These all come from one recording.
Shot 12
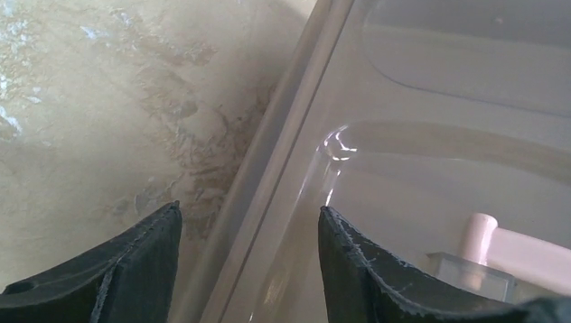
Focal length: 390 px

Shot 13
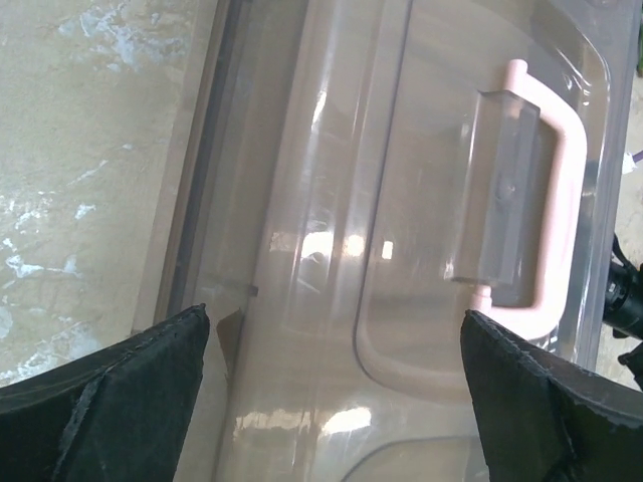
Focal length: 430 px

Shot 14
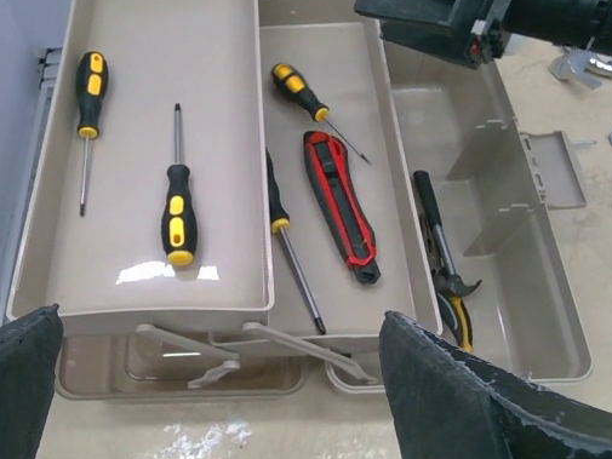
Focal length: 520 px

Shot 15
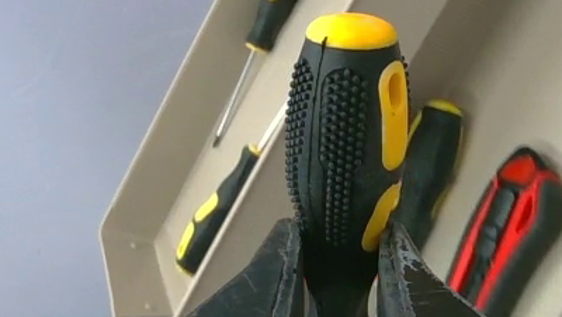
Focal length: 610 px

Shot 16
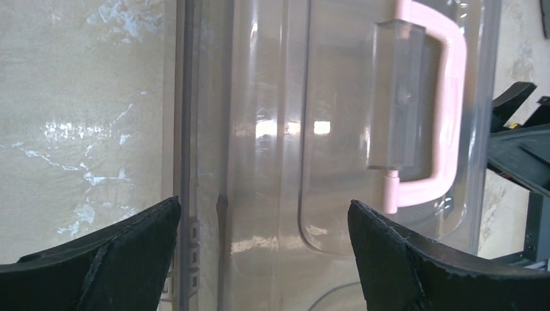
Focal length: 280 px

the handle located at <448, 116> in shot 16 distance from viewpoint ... 17.8cm
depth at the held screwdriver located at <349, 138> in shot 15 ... 11.3cm
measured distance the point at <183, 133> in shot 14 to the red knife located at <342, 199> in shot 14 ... 14.7cm
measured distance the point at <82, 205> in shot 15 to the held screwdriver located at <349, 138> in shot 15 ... 57.0cm
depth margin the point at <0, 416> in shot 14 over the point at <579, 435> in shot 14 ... 3.1cm
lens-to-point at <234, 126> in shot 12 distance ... 28.8cm
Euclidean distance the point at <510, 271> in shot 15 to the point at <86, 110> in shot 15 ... 45.3cm
